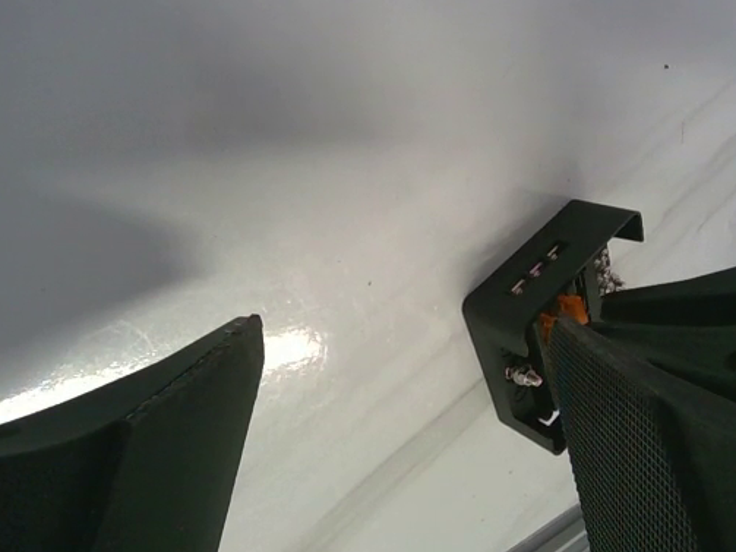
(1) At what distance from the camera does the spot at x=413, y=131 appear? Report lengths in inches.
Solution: 7.7 inches
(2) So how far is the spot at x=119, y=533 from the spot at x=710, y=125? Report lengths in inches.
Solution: 14.8 inches
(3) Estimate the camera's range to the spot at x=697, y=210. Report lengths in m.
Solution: 0.355 meters
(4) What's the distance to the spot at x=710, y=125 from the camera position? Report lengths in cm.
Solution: 33.5 centimeters
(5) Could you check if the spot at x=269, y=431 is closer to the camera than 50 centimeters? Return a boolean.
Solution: True
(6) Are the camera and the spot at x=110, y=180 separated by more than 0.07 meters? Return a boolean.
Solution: True
